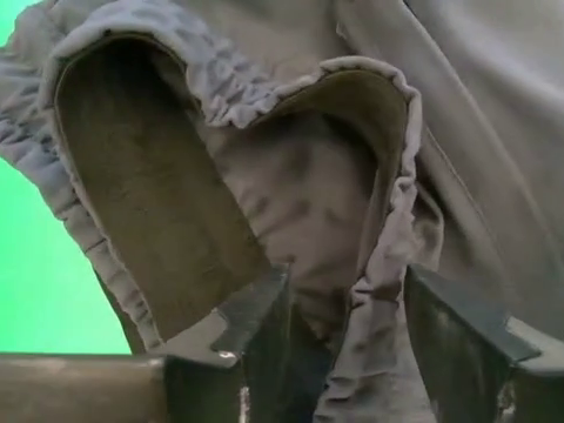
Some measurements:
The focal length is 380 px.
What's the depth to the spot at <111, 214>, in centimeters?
Maybe 13.0 centimeters.
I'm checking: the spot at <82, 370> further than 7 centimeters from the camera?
no
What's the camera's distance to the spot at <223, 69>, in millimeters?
125 millimeters.
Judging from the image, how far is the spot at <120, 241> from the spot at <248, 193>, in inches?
My estimate is 1.8 inches.
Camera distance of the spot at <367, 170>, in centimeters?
Roughly 13.3 centimeters from the viewpoint.
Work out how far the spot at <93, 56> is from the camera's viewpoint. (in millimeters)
The depth is 125 millimeters.
